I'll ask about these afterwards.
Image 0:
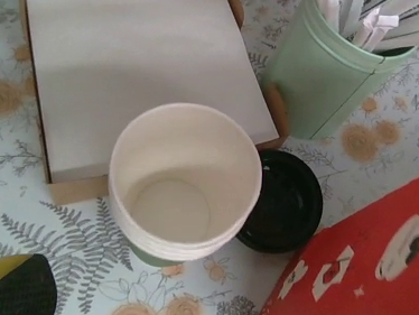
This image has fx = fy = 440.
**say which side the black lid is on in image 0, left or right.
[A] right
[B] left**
[A]

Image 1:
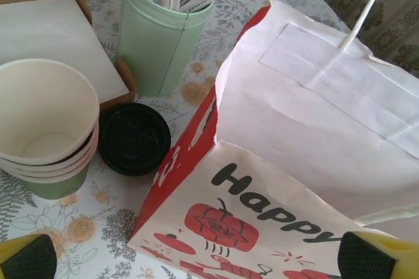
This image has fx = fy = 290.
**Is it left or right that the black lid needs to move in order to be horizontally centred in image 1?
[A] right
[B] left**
[A]

